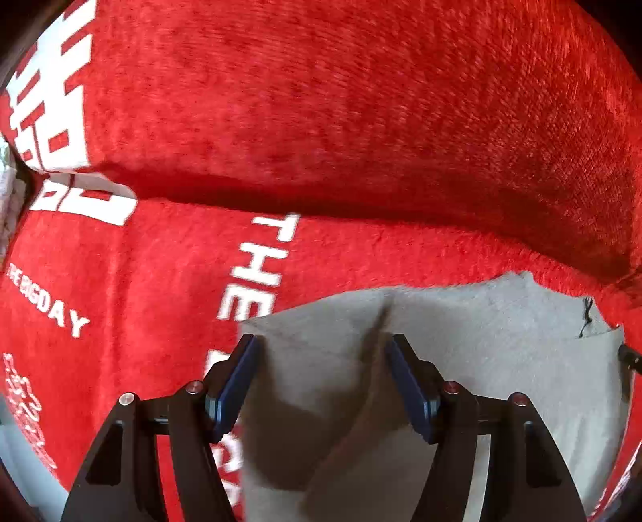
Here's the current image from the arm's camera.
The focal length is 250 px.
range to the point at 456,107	7.5 centimeters
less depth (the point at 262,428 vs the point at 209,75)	The point at 209,75
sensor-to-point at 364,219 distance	16.7 centimeters
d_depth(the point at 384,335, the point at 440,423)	6.5 centimeters
